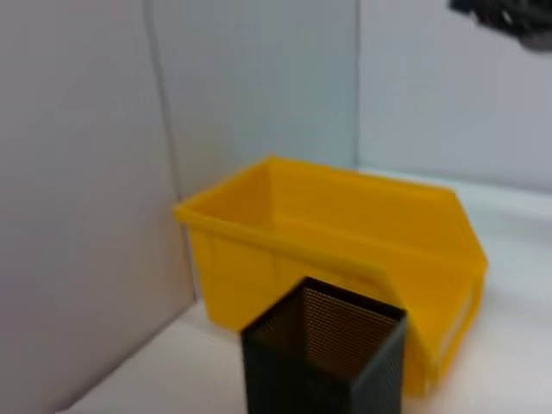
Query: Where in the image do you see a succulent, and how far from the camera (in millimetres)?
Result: I'd need a view that shows the succulent, and this one doesn't.
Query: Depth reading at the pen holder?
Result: 350 millimeters.
